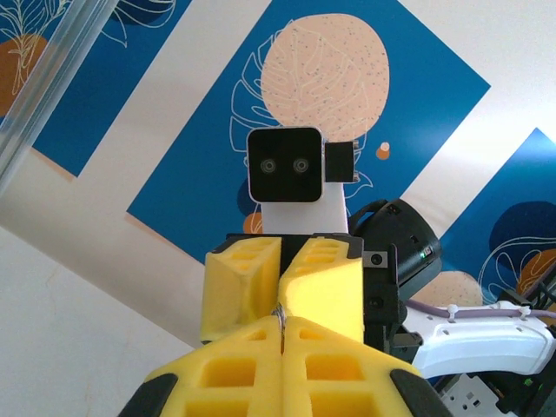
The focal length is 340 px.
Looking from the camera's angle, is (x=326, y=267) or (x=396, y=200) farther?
(x=396, y=200)

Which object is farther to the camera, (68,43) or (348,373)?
(68,43)

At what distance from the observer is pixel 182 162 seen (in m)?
0.66

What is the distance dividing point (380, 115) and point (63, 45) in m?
0.58

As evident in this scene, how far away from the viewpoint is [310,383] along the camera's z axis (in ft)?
0.20

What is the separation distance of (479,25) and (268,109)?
0.42m

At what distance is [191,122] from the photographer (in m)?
0.64

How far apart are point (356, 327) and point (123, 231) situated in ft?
2.15

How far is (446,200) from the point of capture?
68.7 centimetres

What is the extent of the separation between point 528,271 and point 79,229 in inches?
37.00

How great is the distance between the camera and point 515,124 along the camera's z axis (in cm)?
65.9

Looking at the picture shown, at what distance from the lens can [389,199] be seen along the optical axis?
68.3 cm

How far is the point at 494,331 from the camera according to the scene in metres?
0.33

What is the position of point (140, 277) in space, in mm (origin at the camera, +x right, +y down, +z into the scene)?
(-285, 144, 703)

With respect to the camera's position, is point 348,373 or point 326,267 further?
point 326,267

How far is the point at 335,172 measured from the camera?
7.43 inches

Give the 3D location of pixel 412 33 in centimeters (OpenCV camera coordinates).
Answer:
(24.4, -31.9, 62.0)
